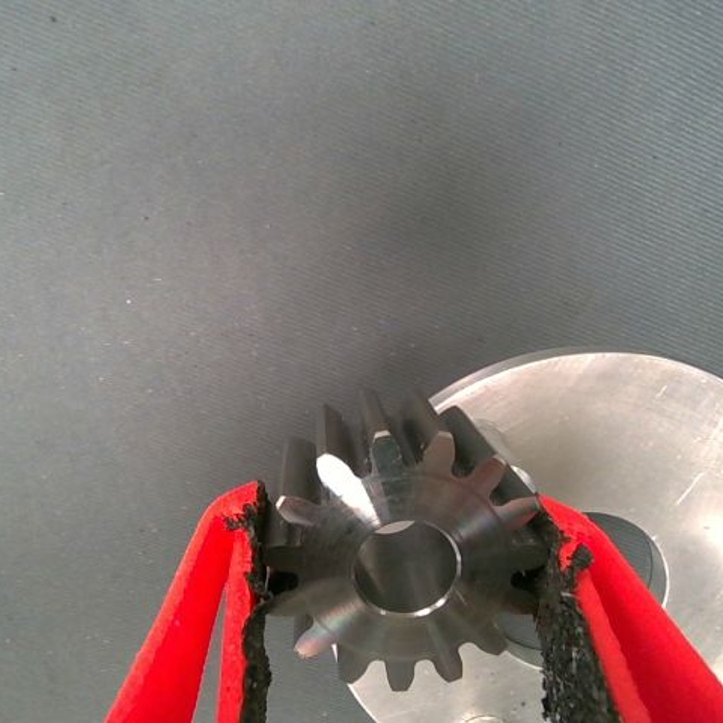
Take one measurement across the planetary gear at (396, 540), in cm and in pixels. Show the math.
Physical size ≈ 4.0 cm
Opposite edges: (268, 519), (540, 565)
Size in the image = √((540 − 268)² + (565 − 519)²) = 276 px
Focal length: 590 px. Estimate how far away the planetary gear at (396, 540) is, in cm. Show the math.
Depth = focal length × physical size ÷ size in the image = 590 × 4.0 ÷ 276 = 8.6 cm
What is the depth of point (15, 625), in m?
0.162
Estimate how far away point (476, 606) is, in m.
0.084
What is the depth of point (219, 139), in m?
0.132
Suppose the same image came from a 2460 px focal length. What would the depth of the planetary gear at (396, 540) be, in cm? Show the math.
Depth = focal length × physical size ÷ size in the image = 2460 × 4.0 ÷ 276 = 35.7 cm
